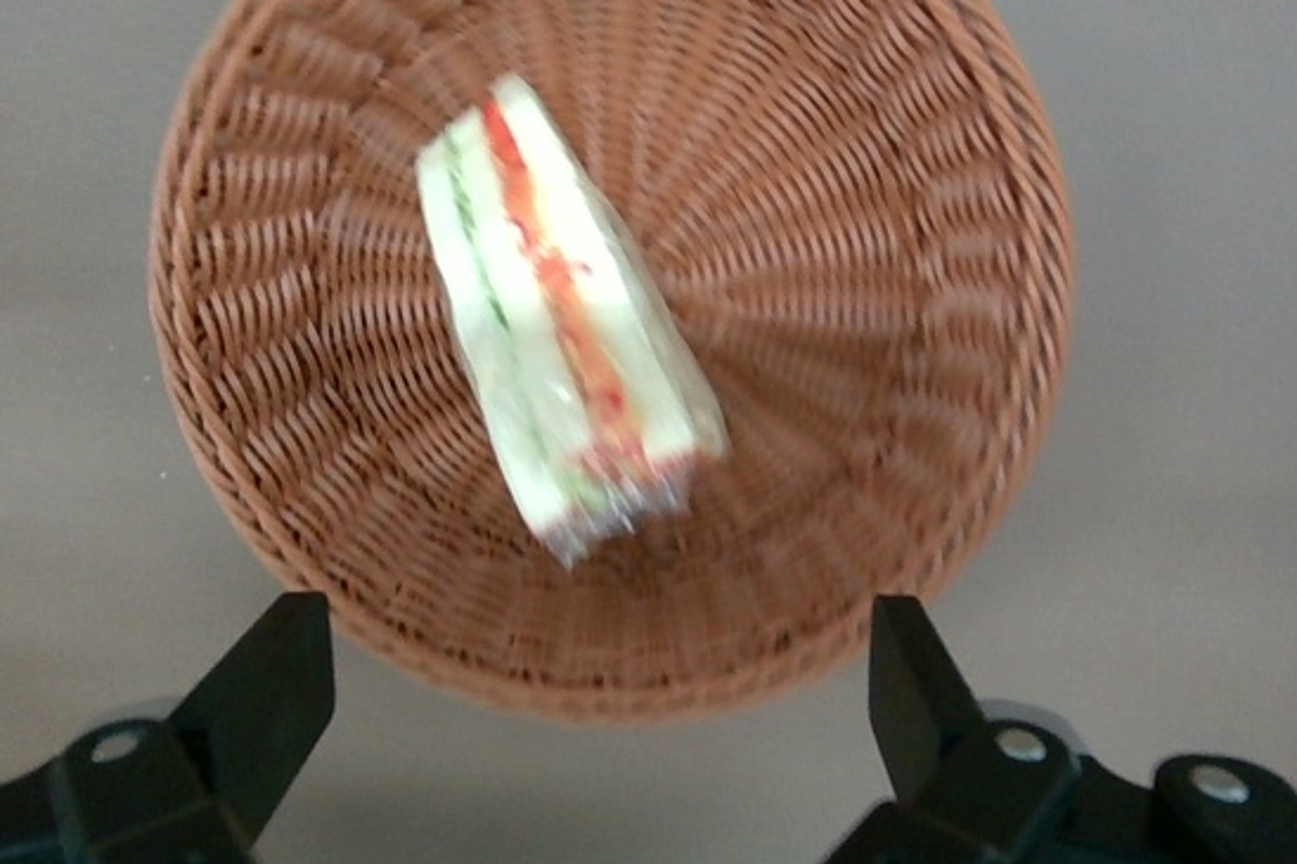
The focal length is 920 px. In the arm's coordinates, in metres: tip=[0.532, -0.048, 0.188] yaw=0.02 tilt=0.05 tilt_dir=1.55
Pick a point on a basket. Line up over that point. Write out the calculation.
Basket: pixel (772, 67)
Going straight down, the gripper lands at: (624, 504)
Offset right in the image ≈ 0.048 m
Offset up in the image ≈ 0.120 m
Image right, in the arm's axes = (cos(yaw), sin(yaw)) = (cos(0.02), sin(0.02)) = (1.000, 0.020)
Image up, in the arm's axes = (-sin(yaw), cos(yaw)) = (-0.020, 1.000)
Move = offset right × image right + offset up × image up = 0.048 × (1.000, 0.020) + 0.120 × (-0.020, 1.000) = (0.046, 0.121) m
Target = tip + move = (0.532, -0.048) + (0.046, 0.121) = (0.578, 0.073) m
Length of the move = √(0.046² + 0.121²) = 0.129 m
Lined up to begin with (within 0.02 m)? 0.129 ≥ 0.02, so no
